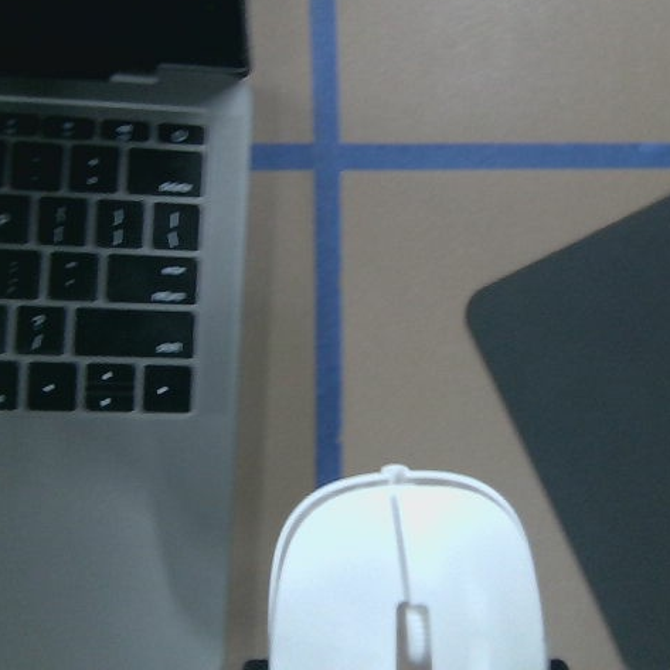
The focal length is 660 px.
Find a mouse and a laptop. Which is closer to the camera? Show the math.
Mouse: at (404, 567), depth ≈ 15.7 cm
Laptop: at (80, 121), depth ≈ 22.9 cm
Depths: 15.7 < 22.9
Closer to the camera: mouse
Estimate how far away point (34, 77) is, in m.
0.229
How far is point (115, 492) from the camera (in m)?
0.230
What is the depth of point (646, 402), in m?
0.256
